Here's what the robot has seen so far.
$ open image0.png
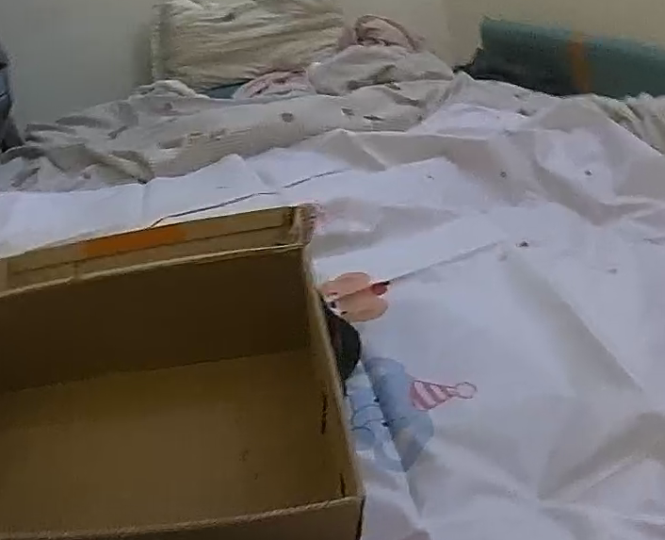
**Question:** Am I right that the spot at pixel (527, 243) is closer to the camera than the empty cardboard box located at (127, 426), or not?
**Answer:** nope

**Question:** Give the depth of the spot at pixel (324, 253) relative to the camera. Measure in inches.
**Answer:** The depth of the spot at pixel (324, 253) is 26.5 inches.

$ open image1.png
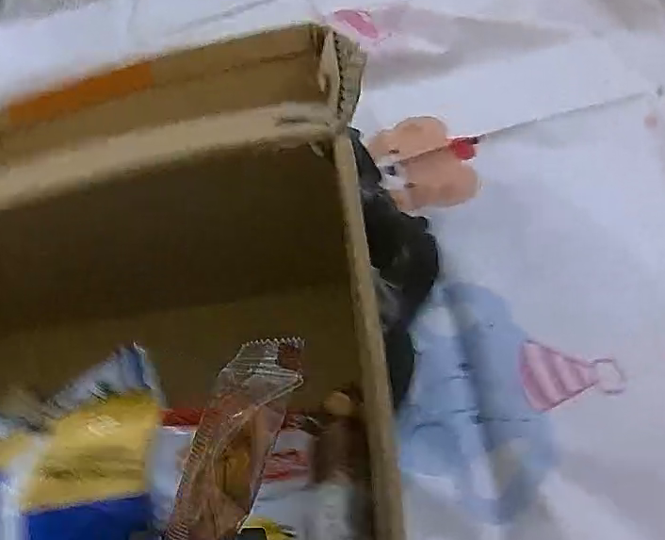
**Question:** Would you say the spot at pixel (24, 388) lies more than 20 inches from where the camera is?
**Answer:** nope

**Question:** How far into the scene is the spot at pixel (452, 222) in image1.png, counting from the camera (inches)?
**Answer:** The scene depth at the spot at pixel (452, 222) in image1.png is 13.0 inches.

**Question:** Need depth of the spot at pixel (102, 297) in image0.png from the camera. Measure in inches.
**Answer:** The distance from the camera to the spot at pixel (102, 297) in image0.png is 14.8 inches.

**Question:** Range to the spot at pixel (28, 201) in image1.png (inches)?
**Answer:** The distance from the camera to the spot at pixel (28, 201) in image1.png is 7.0 inches.

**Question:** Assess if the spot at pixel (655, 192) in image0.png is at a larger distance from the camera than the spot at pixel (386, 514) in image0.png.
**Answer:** yep

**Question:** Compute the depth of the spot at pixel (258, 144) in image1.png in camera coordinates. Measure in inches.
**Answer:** Seen from the camera, the spot at pixel (258, 144) in image1.png lies at a depth of 6.9 inches.

